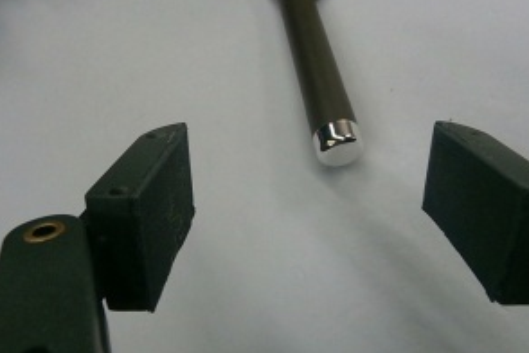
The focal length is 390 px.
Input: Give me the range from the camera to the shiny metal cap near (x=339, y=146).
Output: The shiny metal cap near (x=339, y=146) appears at a camera distance of 14.8 cm.
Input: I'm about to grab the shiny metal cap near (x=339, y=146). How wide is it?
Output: To grasp the shiny metal cap near (x=339, y=146), the gripper must open about 1.8 cm.
